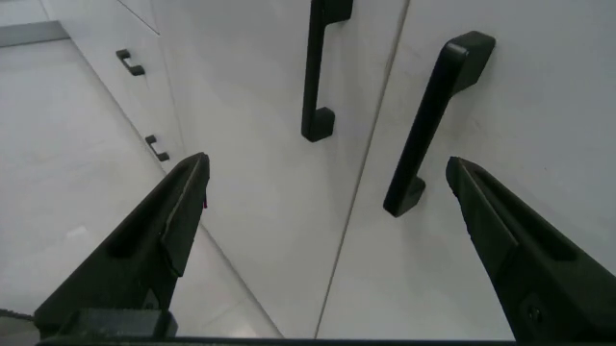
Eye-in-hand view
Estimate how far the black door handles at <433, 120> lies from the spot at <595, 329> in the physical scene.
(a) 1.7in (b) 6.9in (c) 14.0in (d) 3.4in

d

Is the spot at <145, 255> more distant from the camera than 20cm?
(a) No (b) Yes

a

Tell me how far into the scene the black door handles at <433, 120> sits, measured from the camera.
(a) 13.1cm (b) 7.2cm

a

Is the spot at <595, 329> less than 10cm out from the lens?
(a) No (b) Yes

b

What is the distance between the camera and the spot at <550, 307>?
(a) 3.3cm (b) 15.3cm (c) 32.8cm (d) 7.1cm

d

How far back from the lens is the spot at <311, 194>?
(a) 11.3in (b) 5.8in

a

